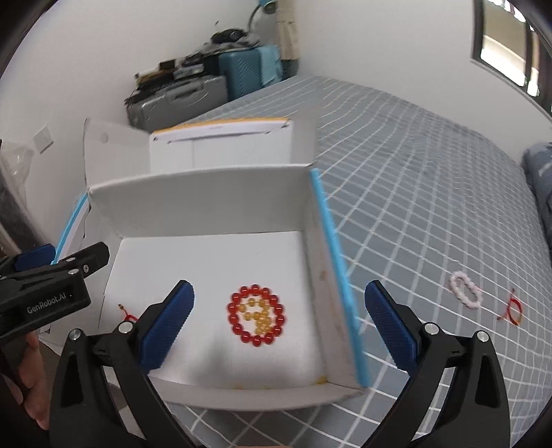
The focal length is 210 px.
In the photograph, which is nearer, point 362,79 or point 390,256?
point 390,256

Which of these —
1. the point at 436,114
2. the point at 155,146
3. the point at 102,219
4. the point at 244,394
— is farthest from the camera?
the point at 436,114

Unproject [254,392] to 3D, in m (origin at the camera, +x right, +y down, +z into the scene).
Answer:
(-0.028, 0.174, 0.169)

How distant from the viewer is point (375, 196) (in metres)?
0.41

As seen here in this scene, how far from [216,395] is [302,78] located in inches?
52.13

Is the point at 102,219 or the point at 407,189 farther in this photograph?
the point at 407,189

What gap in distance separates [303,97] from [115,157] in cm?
82.3

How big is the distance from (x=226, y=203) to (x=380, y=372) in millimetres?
292

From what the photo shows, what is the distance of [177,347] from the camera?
0.685 ft

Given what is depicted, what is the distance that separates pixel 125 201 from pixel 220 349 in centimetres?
24.2

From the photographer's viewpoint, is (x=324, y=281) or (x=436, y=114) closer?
(x=324, y=281)

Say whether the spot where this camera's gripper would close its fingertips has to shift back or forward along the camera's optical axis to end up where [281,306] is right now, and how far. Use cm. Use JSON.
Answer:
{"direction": "forward", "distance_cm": 11.6}

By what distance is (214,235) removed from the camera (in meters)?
0.32

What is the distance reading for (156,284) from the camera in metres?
0.26

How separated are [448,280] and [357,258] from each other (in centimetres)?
17.4

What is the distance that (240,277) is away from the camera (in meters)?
0.28

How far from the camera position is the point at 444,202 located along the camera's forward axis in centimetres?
40.9

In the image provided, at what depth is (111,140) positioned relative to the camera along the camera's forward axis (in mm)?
272

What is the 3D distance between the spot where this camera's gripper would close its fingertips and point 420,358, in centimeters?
9.1

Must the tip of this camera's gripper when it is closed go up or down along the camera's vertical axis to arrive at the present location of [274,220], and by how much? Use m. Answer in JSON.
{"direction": "up", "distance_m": 0.043}

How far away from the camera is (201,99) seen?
30.01 inches

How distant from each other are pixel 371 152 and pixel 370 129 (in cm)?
18.4

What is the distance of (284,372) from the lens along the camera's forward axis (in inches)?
7.83

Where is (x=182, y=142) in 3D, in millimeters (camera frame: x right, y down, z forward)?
(-229, -191, 426)

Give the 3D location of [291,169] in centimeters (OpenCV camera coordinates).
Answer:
(1.1, -6.5, 24.1)

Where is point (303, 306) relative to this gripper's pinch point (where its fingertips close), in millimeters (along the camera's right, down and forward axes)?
(26, 66, 124)

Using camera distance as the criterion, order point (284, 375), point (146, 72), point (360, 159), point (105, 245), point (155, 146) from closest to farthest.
point (105, 245), point (284, 375), point (155, 146), point (360, 159), point (146, 72)
